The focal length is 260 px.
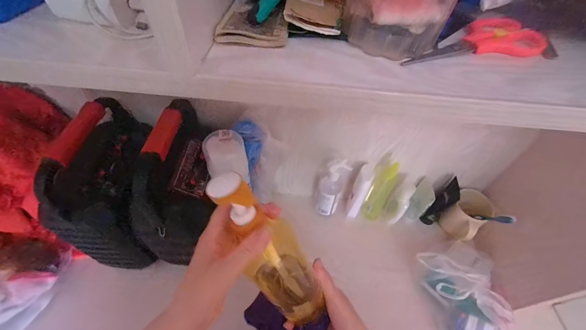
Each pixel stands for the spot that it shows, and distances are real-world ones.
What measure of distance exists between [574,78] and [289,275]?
0.331 m

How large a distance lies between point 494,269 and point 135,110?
0.846 meters

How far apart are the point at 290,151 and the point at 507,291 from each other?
54.3cm

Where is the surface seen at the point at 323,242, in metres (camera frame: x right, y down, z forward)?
(0.084, 0.214, 0.728)

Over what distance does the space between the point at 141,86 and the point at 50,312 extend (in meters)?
0.727

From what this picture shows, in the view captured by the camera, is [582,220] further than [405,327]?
No

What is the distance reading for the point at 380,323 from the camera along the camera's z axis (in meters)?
0.600

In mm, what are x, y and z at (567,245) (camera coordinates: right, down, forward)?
(479, 140, 460)

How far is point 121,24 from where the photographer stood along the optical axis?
0.198m

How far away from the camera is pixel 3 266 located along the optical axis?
1.657 ft

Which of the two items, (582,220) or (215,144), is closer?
(215,144)

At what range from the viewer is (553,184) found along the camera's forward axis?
0.497m

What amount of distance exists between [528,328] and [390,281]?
1307 millimetres

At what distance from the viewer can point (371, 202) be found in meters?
0.665

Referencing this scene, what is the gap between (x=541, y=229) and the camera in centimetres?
50.7

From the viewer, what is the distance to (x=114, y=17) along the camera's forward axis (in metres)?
0.193

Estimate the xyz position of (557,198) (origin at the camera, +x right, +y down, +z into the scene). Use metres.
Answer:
(0.489, 0.062, 0.487)

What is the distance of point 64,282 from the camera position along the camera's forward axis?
603 mm

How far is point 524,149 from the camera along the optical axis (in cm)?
53.8

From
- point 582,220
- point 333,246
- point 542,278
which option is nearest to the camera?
point 582,220

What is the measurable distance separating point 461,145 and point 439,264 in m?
0.244

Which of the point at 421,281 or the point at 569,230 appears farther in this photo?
the point at 421,281

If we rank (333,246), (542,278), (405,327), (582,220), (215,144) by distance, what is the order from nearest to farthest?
(215,144)
(582,220)
(542,278)
(405,327)
(333,246)
